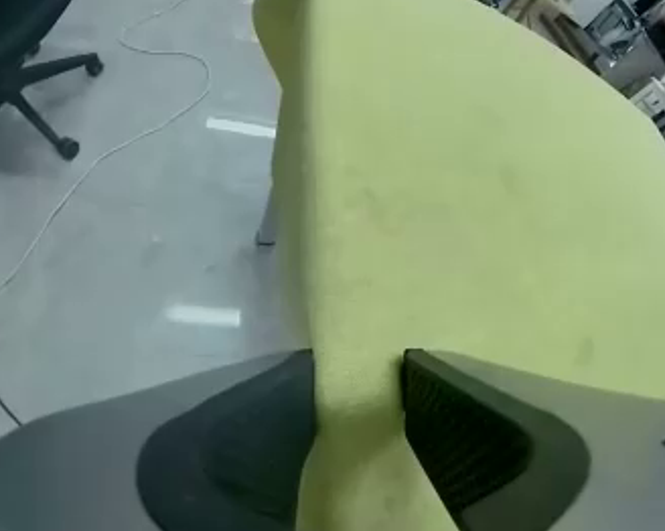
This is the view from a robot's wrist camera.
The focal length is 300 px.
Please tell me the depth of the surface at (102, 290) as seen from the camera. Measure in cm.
110.8 cm
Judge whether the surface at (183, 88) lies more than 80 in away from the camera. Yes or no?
no
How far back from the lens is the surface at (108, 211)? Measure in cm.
117.3 cm
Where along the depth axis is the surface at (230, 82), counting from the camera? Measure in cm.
149.6 cm
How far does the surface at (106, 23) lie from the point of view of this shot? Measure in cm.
132.9 cm
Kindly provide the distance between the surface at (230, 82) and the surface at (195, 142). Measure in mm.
449 mm
